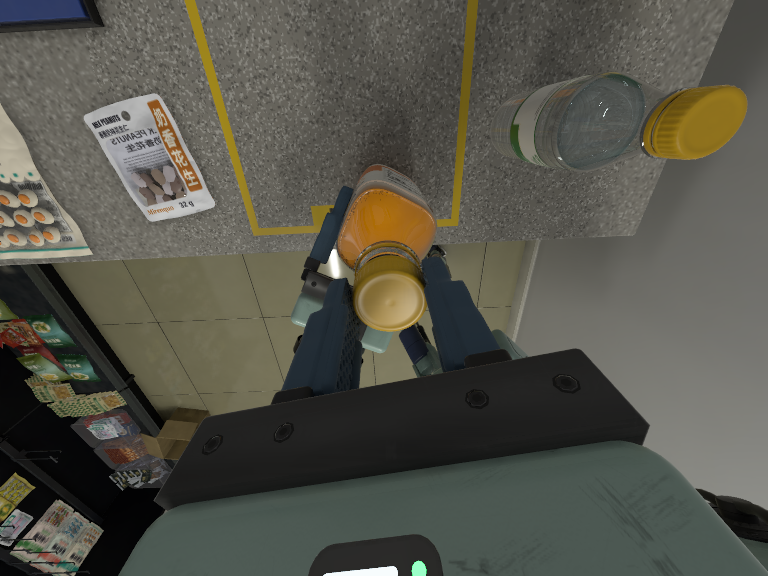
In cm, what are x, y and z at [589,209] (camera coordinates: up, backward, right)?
(10.4, -36.7, 27.3)

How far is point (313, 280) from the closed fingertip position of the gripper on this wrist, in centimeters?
11.3

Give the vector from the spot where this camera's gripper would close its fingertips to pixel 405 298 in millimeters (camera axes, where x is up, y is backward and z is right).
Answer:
(-4, 12, 8)

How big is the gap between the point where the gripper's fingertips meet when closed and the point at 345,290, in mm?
27

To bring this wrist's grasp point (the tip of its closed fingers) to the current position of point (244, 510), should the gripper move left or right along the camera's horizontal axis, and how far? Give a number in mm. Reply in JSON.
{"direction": "left", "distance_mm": 28}

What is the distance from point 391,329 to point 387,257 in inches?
1.55

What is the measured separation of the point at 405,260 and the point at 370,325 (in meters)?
0.040

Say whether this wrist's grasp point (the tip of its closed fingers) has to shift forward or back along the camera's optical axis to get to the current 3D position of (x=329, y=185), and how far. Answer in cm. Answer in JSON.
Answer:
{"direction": "forward", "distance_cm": 19.4}

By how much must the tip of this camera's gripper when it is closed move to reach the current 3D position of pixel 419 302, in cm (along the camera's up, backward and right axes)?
(-0.6, 1.1, 1.5)

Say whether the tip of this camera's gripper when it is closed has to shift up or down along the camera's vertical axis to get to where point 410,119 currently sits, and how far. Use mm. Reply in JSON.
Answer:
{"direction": "up", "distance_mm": 192}

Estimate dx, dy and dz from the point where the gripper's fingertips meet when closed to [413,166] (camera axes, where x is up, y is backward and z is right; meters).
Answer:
(0.150, -0.184, 0.033)

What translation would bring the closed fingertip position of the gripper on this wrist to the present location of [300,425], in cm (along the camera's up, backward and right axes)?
(-3.0, 9.1, -2.2)

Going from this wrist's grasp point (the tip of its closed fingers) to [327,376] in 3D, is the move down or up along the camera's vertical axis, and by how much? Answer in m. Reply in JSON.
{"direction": "down", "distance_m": 0.027}

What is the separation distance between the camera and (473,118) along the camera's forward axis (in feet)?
1.029

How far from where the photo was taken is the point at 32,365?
4.687 ft

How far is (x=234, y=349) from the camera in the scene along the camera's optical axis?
167.9 cm

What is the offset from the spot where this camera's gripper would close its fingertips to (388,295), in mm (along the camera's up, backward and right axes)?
(-3, 13, -1)

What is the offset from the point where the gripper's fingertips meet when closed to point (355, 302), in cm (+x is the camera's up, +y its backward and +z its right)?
(-0.6, 1.2, -1.8)

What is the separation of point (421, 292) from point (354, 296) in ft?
0.112

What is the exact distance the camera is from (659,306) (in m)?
0.714
